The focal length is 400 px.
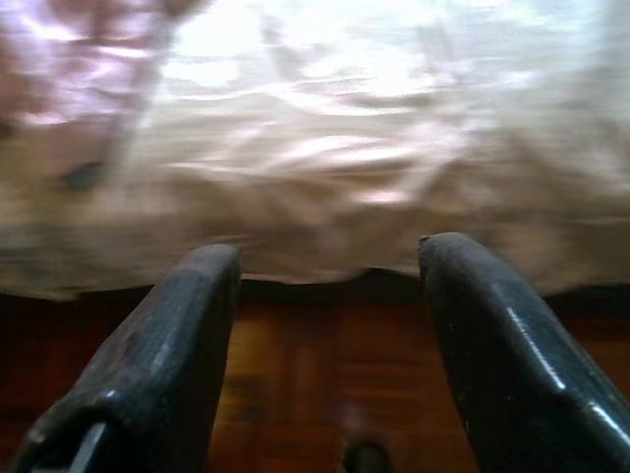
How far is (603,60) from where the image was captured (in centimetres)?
33.6

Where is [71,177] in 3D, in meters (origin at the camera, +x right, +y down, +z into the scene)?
(-0.237, -0.057, 0.390)

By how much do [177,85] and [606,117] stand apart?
0.39 metres

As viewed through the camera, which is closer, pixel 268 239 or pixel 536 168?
pixel 536 168

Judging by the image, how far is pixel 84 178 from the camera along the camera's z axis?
389 mm

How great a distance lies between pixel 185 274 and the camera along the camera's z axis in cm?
7.3

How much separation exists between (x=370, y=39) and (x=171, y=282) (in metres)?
0.37

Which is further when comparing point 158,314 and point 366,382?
point 366,382

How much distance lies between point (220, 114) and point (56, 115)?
5.94 inches

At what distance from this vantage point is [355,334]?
85.3 cm

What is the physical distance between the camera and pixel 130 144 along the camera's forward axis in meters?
0.38

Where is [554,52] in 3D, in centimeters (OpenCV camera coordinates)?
(21.8, -16.2, 34.4)

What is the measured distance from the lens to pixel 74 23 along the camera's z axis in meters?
0.38

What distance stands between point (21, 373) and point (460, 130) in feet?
3.11

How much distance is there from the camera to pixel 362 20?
1.255ft

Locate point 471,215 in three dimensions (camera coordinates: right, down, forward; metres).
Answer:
(0.151, -0.018, 0.366)

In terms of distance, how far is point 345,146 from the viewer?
350 mm

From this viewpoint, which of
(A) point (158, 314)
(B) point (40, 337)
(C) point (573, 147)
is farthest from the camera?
(B) point (40, 337)

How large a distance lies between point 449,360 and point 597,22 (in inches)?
16.12

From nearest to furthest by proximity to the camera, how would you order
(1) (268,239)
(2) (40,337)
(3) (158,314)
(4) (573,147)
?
(3) (158,314), (4) (573,147), (1) (268,239), (2) (40,337)

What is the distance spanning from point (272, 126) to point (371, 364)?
0.64 meters

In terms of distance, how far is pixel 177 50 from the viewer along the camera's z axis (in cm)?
40.0

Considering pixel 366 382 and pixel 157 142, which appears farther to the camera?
pixel 366 382
